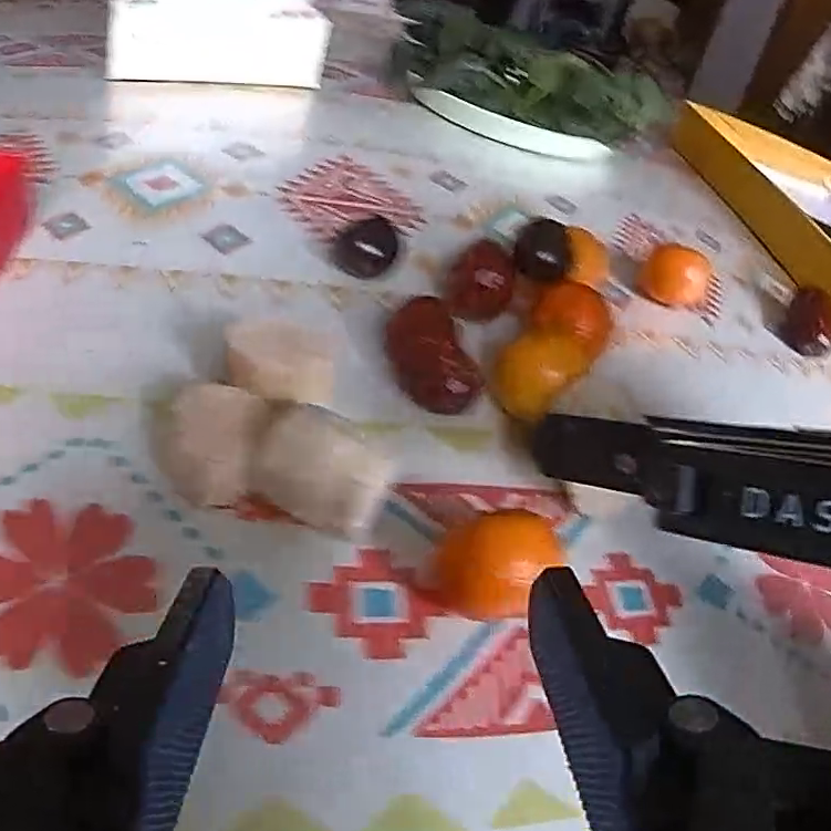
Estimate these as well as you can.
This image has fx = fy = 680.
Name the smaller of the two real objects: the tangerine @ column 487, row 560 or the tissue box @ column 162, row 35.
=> the tangerine
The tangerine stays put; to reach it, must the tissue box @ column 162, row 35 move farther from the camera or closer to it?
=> closer
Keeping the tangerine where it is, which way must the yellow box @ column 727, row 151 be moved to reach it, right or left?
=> left
